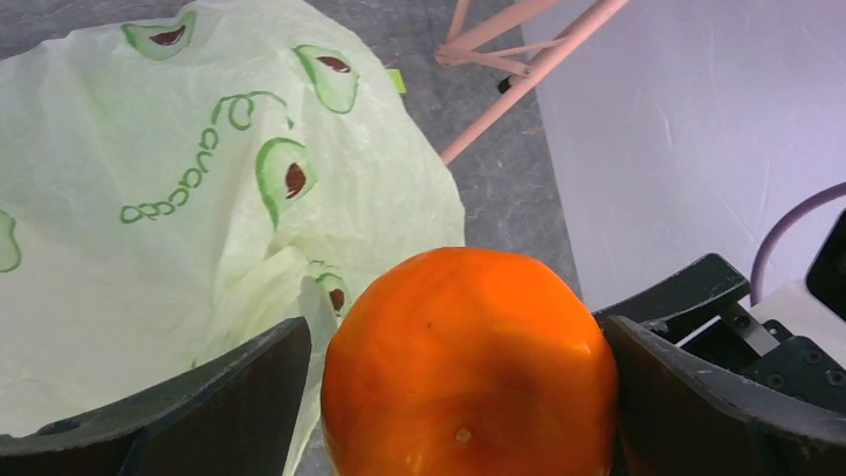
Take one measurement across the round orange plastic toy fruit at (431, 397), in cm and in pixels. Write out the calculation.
Actual span ≈ 6.9 cm
Endpoints: (322, 397), (617, 397)
Span in the image = 617 - 322 = 295 px
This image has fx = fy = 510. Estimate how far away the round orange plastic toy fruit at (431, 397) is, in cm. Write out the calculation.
Depth = focal length * actual span / span in the image = 510 * 6.9 / 295 = 11.9 cm
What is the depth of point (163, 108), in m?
0.233
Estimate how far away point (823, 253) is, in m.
0.195
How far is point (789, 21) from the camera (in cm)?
60.6
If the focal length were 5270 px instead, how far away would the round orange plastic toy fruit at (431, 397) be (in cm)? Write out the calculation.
Depth = focal length * actual span / span in the image = 5270 * 6.9 / 295 = 123.3 cm
